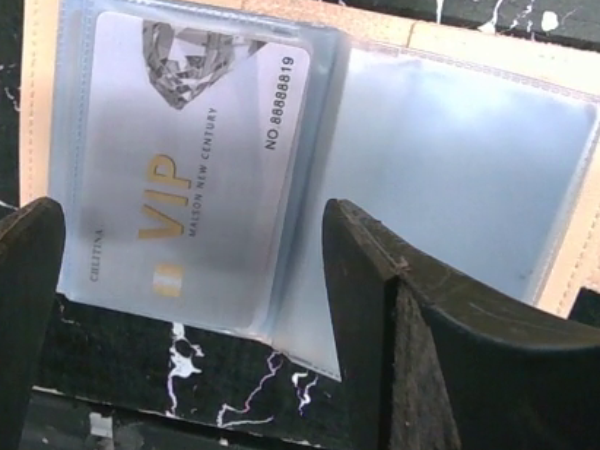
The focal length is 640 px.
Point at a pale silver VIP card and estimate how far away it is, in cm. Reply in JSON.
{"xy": [196, 89], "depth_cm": 16.6}
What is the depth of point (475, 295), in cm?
8.6
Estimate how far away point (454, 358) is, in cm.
6.9
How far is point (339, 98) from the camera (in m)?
0.162
